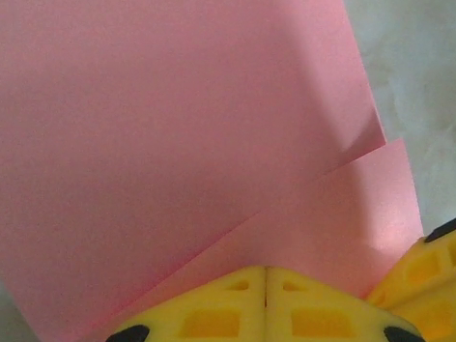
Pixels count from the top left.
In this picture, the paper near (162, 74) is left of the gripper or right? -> left
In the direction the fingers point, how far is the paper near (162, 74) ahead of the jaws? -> about 1.6cm
